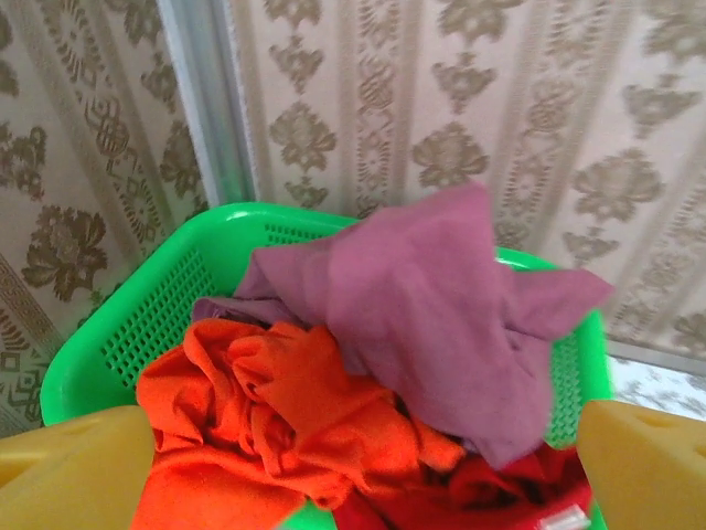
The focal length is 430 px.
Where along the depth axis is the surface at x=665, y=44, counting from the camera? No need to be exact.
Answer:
29cm
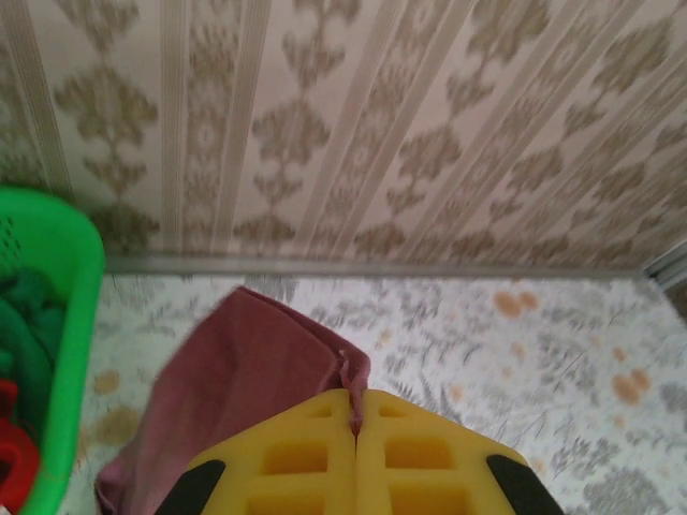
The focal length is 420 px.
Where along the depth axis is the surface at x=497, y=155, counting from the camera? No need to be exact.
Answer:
44cm
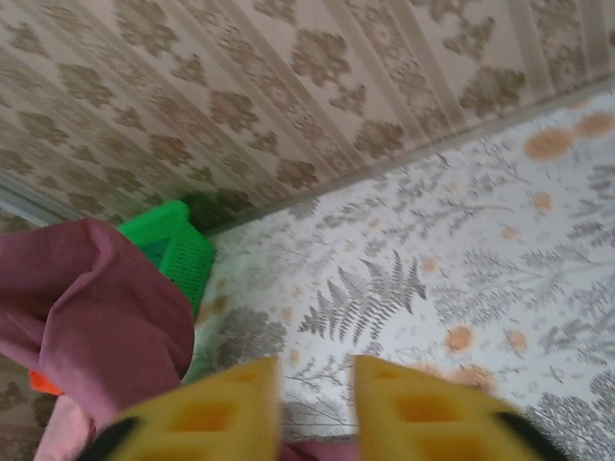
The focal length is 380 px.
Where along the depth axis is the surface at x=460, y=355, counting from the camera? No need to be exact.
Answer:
32cm
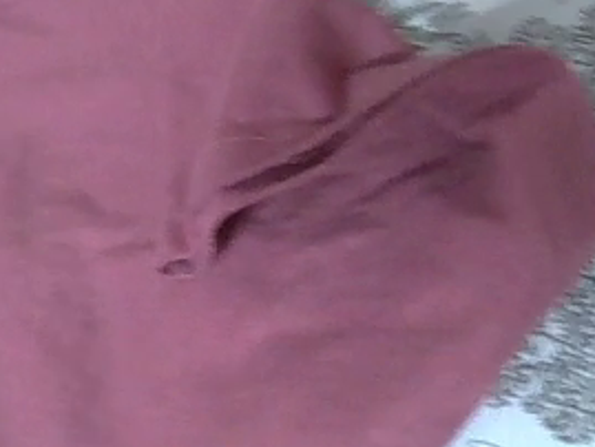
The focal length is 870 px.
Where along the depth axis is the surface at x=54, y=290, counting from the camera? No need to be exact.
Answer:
28cm
